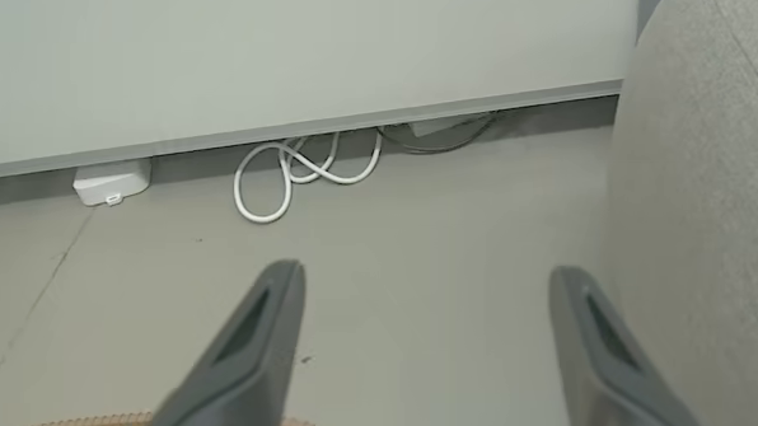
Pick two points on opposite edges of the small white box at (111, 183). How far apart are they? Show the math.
Physical span ~ 9.9 cm
Opposite edges: (74, 189), (148, 178)
Span in the image = sqrt((148 - 74)**2 + (189 - 178)**2) = 75 px
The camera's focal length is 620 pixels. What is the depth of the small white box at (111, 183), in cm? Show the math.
Distance from the camera = focal length * physical span / span in the image = 620 * 9.9 / 75 = 81.8 cm
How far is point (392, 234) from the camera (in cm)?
72.4
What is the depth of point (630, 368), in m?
0.082
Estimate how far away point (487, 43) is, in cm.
69.4
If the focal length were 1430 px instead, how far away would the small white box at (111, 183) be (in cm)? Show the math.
Distance from the camera = focal length * physical span / span in the image = 1430 * 9.9 / 75 = 188.8 cm
